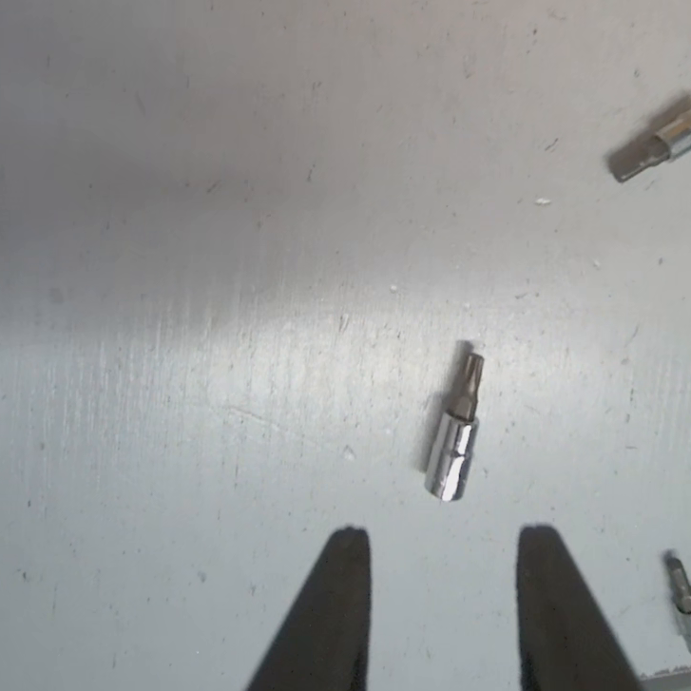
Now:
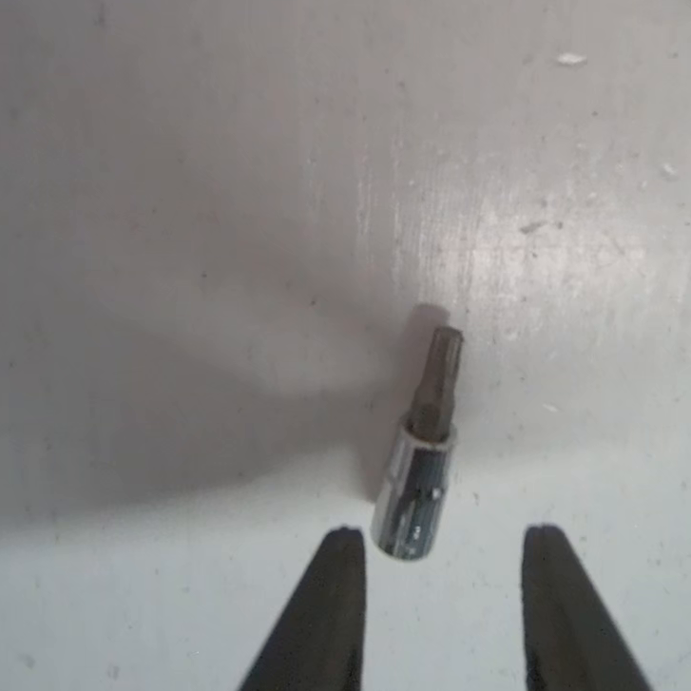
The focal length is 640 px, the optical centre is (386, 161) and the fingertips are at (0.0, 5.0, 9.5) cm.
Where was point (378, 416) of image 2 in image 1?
[429, 410]
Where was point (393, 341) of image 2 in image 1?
[441, 363]
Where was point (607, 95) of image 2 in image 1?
[562, 221]
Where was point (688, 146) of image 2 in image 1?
[607, 250]
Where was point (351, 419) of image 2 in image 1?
[413, 412]
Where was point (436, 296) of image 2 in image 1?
[467, 335]
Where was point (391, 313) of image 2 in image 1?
[441, 344]
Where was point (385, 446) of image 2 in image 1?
[433, 428]
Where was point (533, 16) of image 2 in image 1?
[523, 179]
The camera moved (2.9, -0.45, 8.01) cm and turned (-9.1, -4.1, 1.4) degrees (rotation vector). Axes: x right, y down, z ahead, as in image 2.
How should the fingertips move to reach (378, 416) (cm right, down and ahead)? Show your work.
In image 1: (429, 410)
Lens distortion: small, but non-square pixels can throw off triangulation
Depth by eye ≈ 11.1 cm
Right of the camera ≈ -0.1 cm
Down from the camera ≈ 4.1 cm
From the fingertips = (right, down, depth) − fingertips = (-0.1, 4.1, 11.1) − (0.0, 5.0, 9.5) = (-0.1, -0.9, 1.6) cm
Would the fingertips close on that exact spot? no
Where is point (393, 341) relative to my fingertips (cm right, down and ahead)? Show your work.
In image 1: (441, 363)
Lens distortion: small
Without the rotation = (441, 363) rotated by (9.1, 4.1, -1.4) degrees = (488, 255)
Parallax in x = 488 − 393 = 95 px
Pixels from centre = 488 − 386 = 102 px
Depth = (focal length × move right − pixels from centre × move ahead) / parallax = (640 × 2.9 − 102 × 8.01) / 95 = (1856 − 817.02) / 95 = 1038.98 / 95 = 10.9 cm
Right of the camera ≈ 0.1 cm
Down from the camera ≈ 2.9 cm
From the fingertips = (right, down, depth) − fingertips = (0.1, 2.9, 10.9) − (0.0, 5.0, 9.5) = (0.1, -2.1, 1.4) cm
Would the fingertips close on that exact spot? no
